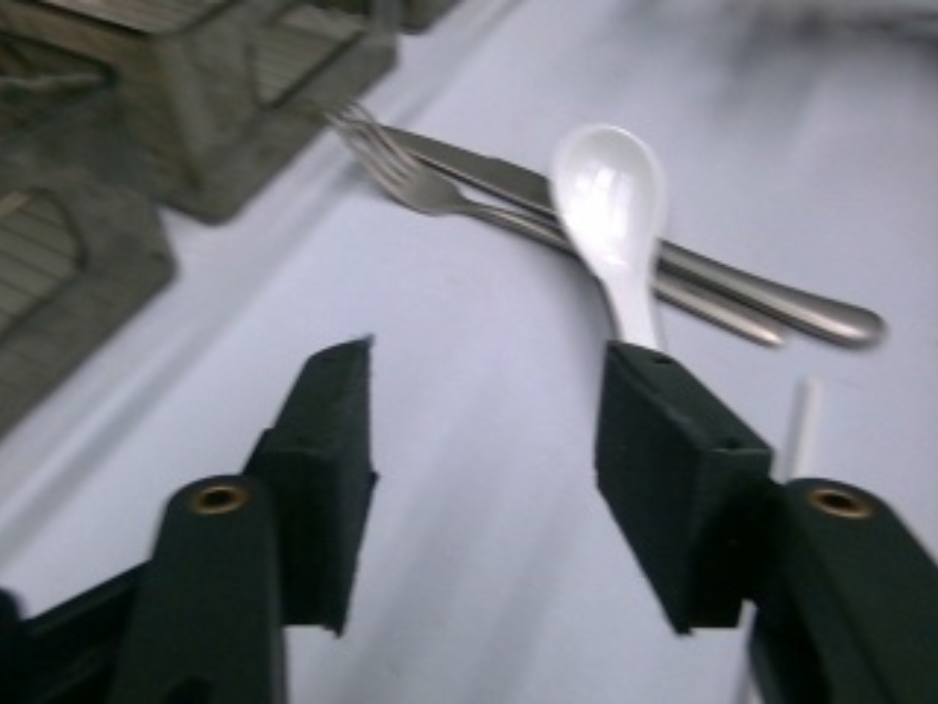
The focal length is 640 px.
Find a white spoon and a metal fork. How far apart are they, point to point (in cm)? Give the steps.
White spoon: at (611, 192), depth ≈ 23.7 cm
Metal fork: at (420, 189), depth ≈ 26.8 cm
Difference in the image plane ≈ 7.2 cm
Depth difference = 26.8 - 23.7 = 3.1 cm
Distance = sqrt(difference in the image plane^2 + depth difference^2) = sqrt(7.2^2 + 3.1^2) = 7.8 cm
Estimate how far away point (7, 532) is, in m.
0.176
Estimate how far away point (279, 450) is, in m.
0.072
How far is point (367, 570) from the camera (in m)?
0.173
